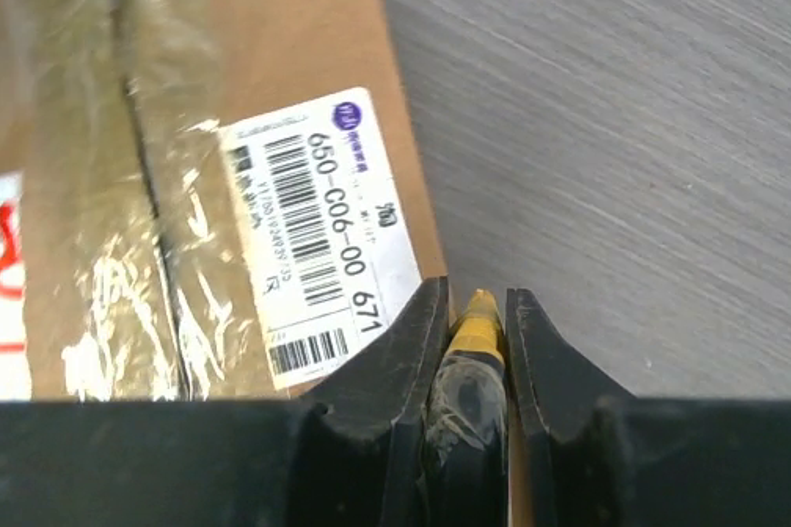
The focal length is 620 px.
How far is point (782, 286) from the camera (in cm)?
27.7
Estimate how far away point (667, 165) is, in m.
0.279
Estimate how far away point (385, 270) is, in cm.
16.8
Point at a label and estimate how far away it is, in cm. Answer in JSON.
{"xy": [322, 240], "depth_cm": 16.8}
